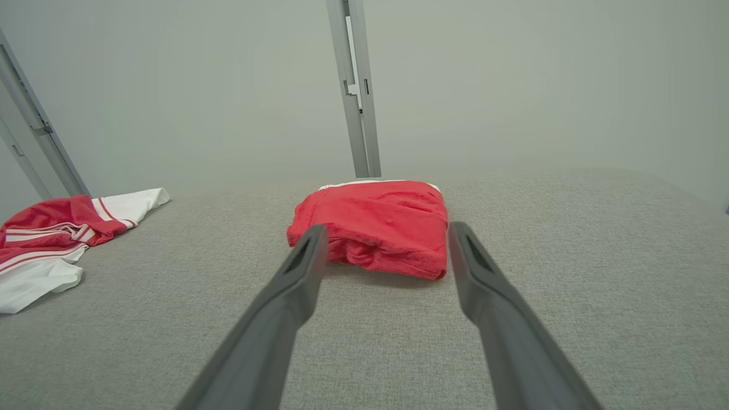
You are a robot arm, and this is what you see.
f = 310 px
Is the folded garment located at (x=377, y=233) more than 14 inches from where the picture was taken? no
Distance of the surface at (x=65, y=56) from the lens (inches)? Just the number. 34.6
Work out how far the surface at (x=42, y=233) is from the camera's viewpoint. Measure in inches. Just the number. 16.7
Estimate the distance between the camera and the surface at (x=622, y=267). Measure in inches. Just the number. 10.7
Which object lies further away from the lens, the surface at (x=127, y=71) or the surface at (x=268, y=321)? surface at (x=127, y=71)
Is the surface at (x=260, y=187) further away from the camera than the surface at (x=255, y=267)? yes
